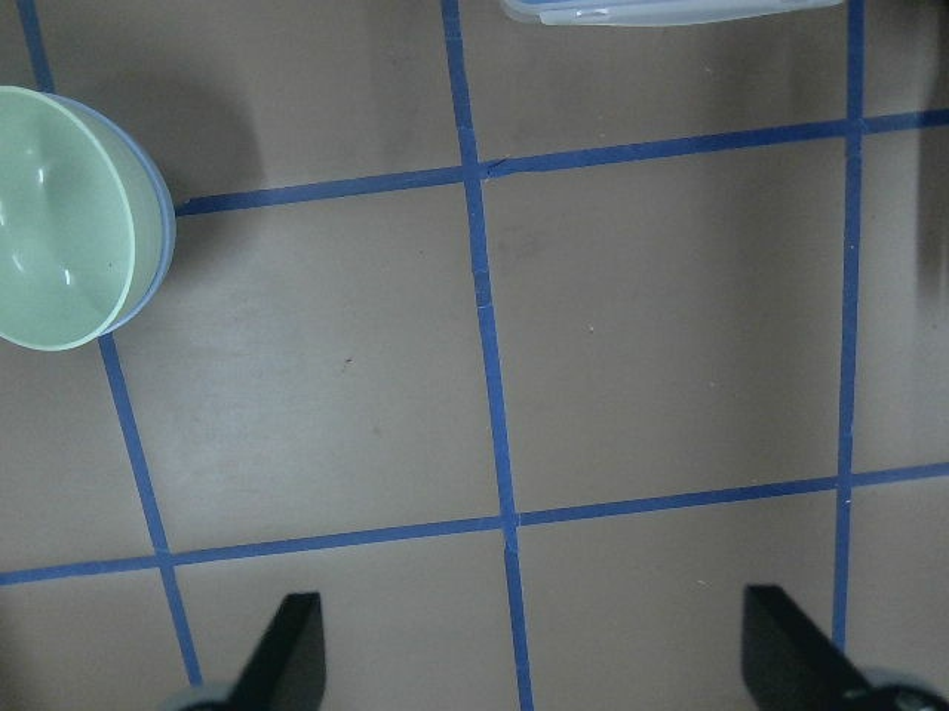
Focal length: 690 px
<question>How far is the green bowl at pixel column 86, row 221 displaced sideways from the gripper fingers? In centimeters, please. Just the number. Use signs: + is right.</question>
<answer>-25.0</answer>
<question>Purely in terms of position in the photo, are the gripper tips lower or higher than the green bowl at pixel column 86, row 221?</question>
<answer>lower</answer>
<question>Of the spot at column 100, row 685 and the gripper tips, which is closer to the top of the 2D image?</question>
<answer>the gripper tips</answer>
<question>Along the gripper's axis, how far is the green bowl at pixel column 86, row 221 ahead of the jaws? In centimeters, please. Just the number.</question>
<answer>27.0</answer>
